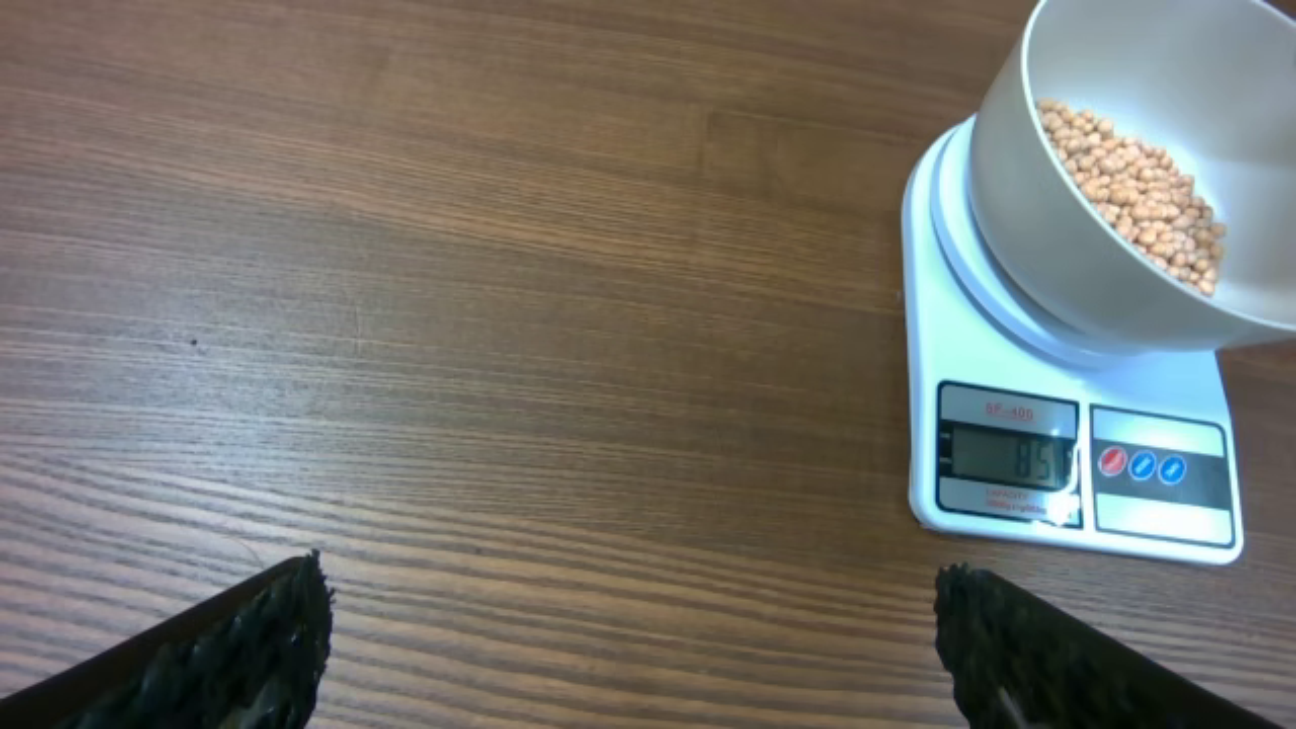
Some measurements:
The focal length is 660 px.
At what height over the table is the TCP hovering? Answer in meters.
The drop is 0.163 metres.
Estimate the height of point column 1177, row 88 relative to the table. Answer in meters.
It's 0.068 metres up.
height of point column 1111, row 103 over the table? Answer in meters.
Its height is 0.052 metres.
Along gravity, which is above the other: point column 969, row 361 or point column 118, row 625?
It's point column 969, row 361.
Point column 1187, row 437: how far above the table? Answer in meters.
It's 0.021 metres up.
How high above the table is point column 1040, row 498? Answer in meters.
It's 0.016 metres up.
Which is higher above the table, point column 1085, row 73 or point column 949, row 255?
It's point column 1085, row 73.
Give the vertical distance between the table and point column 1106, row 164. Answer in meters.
Its height is 0.047 metres.
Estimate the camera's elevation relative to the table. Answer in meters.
It's 0.263 metres up.
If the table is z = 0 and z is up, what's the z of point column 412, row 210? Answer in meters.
Its height is 0.000 metres.
